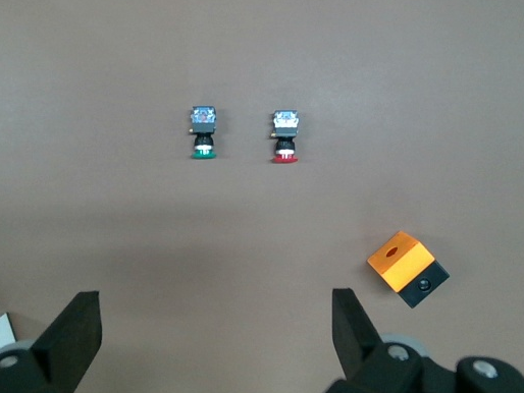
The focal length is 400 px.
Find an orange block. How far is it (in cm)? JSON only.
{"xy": [400, 261], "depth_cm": 54.7}
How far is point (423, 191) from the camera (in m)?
0.62
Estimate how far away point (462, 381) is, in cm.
9.5
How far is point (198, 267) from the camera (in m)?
0.63
